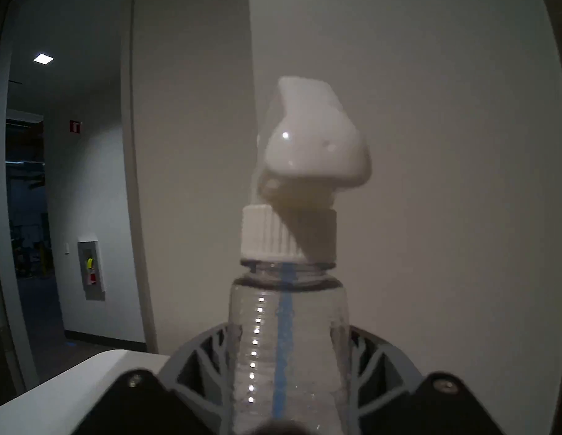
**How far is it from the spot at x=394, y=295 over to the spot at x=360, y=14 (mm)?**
They're about 260 mm apart.

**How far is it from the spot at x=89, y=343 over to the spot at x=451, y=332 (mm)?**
They're about 3769 mm apart.

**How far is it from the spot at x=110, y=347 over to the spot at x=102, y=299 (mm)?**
They're about 509 mm apart.

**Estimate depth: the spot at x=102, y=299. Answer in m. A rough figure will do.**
About 2.91 m.

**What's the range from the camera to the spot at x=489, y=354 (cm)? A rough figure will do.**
Around 23 cm.

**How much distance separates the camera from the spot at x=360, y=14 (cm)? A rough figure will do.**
Approximately 26 cm.

